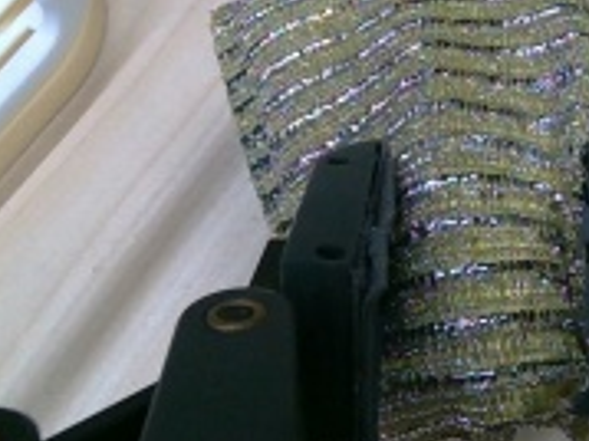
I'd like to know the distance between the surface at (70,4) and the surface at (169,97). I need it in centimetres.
Estimated: 3.2 cm.

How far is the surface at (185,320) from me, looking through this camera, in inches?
Approximately 2.9 in.

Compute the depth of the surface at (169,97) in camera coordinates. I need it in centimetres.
The depth is 19.0 cm.

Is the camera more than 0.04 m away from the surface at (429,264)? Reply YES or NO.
YES.

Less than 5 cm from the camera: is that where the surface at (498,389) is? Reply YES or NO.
NO.

